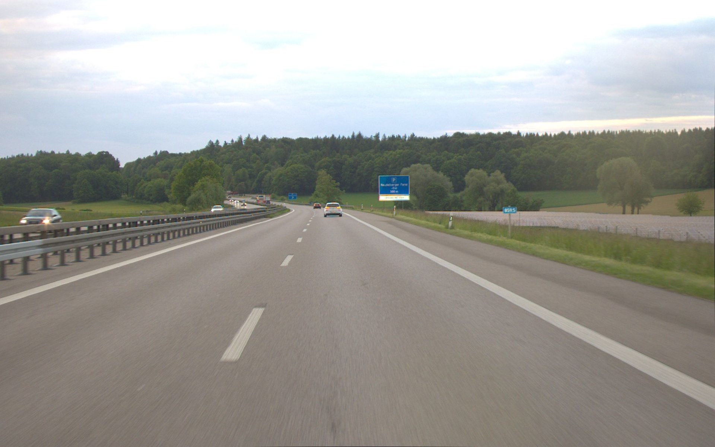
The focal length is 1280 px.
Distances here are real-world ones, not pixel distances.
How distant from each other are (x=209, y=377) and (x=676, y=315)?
28.3 feet

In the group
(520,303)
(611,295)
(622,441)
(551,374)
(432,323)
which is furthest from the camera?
(611,295)

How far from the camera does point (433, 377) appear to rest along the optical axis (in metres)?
11.4

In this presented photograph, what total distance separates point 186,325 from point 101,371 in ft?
14.7

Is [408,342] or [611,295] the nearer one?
[408,342]

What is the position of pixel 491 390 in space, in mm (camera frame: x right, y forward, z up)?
(1121, 10501, -1402)

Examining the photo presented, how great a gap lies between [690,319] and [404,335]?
4414 millimetres

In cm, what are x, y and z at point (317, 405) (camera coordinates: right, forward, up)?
(-29, 983, -143)

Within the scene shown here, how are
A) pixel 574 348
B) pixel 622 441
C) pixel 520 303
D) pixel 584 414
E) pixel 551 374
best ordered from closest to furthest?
pixel 622 441 → pixel 584 414 → pixel 551 374 → pixel 574 348 → pixel 520 303

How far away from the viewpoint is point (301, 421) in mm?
9098

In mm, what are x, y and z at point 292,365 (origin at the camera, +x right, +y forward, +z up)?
(-603, 12233, -1401)

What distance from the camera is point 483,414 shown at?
30.9 feet

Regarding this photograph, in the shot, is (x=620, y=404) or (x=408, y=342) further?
(x=408, y=342)

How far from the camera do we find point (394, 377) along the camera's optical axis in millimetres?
11476

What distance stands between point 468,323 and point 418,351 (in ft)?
10.6

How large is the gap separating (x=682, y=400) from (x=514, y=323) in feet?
21.4

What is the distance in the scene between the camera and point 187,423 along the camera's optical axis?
903cm

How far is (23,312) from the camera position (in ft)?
58.0

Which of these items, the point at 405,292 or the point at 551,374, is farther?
the point at 405,292

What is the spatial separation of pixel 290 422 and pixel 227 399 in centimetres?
115

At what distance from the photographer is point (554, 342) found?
14254mm

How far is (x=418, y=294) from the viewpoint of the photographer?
21.4 m

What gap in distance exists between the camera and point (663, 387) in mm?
10879
